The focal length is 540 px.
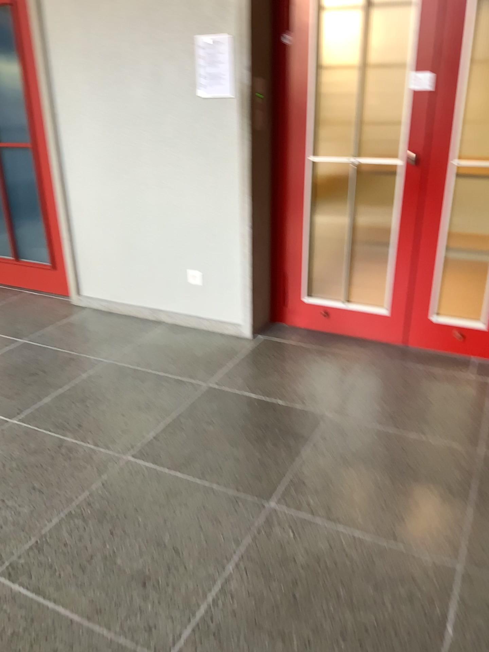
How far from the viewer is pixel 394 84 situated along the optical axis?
2846 mm

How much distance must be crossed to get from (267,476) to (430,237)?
1633mm

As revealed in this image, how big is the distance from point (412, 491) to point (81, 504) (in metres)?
1.27

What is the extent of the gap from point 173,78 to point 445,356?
224 centimetres

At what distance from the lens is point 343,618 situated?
1604 millimetres

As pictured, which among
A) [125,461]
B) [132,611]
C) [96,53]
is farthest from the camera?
[96,53]

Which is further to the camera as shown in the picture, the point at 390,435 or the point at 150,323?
the point at 150,323

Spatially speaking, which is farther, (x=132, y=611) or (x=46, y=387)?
(x=46, y=387)

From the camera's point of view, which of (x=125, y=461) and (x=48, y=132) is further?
(x=48, y=132)

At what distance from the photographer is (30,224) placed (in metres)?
4.23

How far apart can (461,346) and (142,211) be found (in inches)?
83.8

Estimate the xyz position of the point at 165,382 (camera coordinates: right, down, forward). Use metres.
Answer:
(-0.43, 0.31, 2.95)

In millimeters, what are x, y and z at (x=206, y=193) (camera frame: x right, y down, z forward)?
(-236, -786, 3277)

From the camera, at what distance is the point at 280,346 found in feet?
11.0

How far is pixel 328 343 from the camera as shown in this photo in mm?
3377

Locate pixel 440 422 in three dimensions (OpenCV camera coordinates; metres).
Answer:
(0.92, 0.46, 2.56)

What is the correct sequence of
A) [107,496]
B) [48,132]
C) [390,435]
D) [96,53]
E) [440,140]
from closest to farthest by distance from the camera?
[107,496] < [390,435] < [440,140] < [96,53] < [48,132]

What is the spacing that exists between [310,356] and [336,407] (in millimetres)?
574

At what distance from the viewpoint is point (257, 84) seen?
2969 mm

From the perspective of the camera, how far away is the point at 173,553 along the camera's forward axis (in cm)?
185

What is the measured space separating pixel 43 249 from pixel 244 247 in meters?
1.83

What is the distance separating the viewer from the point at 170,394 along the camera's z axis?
2.83m

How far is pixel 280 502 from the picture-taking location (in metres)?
2.07
